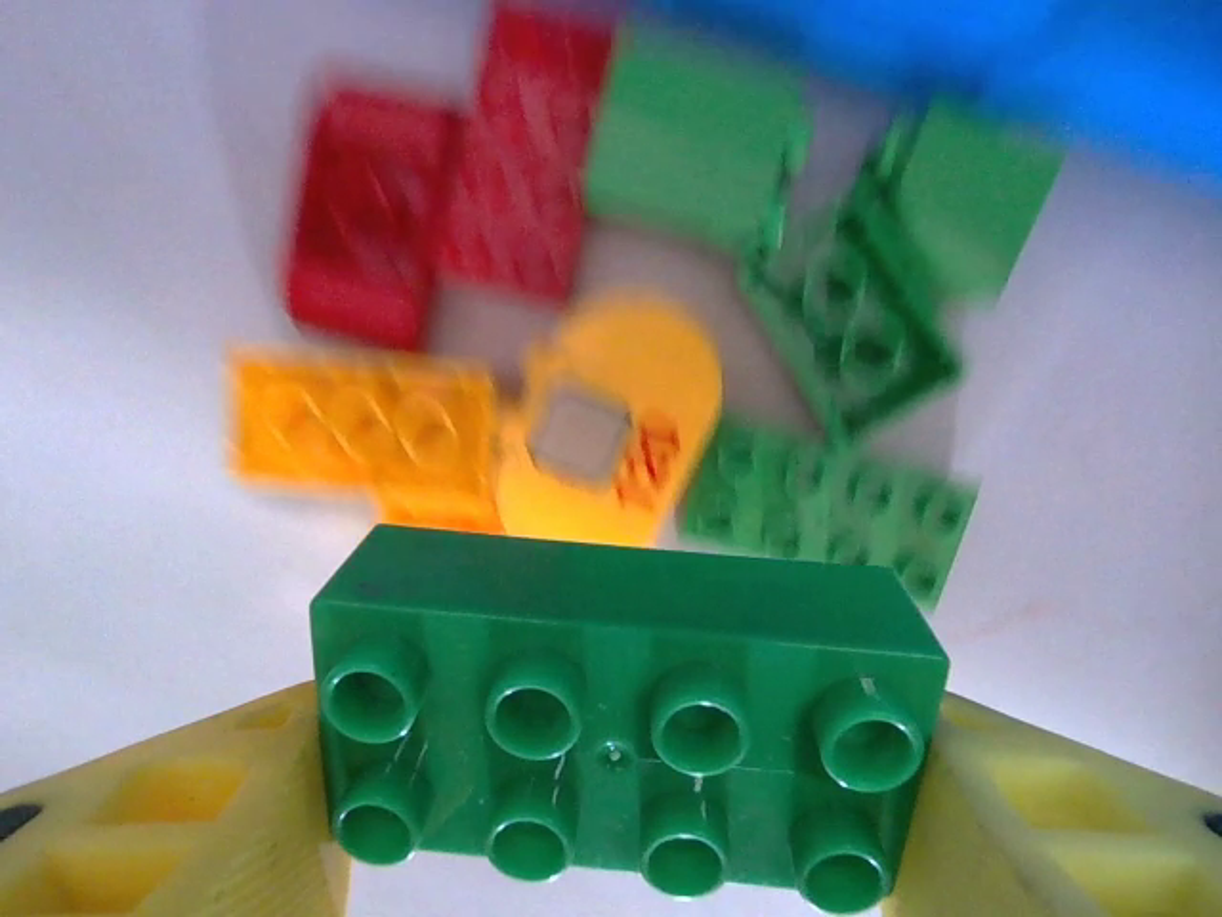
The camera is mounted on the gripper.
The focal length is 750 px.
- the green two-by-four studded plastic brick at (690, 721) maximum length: 5.8 cm.
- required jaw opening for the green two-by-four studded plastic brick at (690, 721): 3.4 cm.
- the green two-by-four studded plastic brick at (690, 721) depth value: 7.4 cm.
